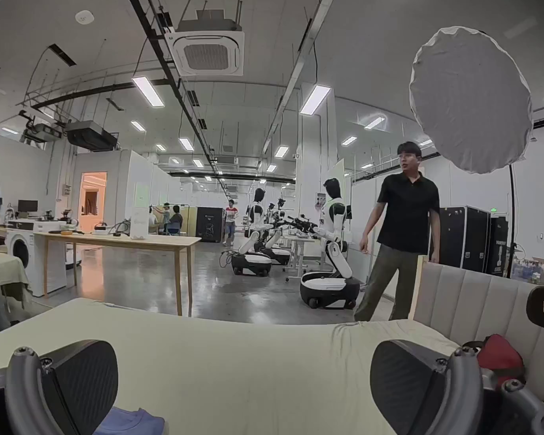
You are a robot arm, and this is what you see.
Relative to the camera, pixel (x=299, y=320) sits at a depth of 216 cm.
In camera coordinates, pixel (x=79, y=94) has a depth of 327 cm.
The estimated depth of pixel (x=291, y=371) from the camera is 65 cm.
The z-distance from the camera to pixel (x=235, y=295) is 284 cm.
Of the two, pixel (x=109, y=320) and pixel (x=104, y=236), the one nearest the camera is pixel (x=109, y=320).
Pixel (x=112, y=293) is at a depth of 217 cm.
